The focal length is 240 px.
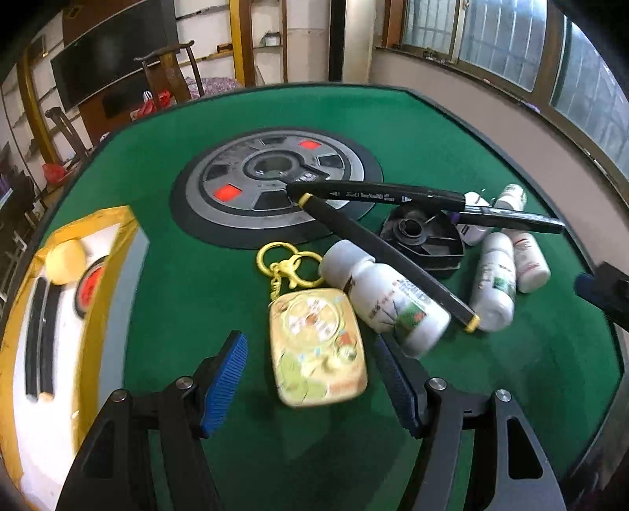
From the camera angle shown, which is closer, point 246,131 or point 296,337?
point 296,337

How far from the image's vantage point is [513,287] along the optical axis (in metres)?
0.128

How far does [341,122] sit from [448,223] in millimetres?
265

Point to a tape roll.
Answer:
[91, 287]

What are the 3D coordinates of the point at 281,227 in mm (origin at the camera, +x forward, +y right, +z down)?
(193, -23, -36)

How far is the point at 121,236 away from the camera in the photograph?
0.455 ft

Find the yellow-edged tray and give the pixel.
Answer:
(91, 220)

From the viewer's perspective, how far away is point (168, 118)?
39.7 centimetres

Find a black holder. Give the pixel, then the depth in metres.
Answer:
[425,244], 0.159 metres

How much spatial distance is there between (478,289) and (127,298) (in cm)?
25.0

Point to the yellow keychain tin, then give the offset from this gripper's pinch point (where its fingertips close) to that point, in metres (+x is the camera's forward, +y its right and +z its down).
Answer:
(319, 348), offset (-0.014, 0.005, 0.004)

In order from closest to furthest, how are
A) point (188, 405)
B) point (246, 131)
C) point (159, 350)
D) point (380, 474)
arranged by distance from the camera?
1. point (188, 405)
2. point (380, 474)
3. point (159, 350)
4. point (246, 131)

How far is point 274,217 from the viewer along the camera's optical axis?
199mm

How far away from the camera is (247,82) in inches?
60.17

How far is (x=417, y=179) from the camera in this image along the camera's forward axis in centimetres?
24.1

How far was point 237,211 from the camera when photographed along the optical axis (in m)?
0.205

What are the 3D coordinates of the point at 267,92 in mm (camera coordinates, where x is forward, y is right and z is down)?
(449, -101, -424)

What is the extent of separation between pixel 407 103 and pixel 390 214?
1.566 ft

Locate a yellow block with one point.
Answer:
[65,256]

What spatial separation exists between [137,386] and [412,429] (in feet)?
0.524

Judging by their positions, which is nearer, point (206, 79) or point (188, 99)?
point (188, 99)

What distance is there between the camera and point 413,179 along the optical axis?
0.790ft
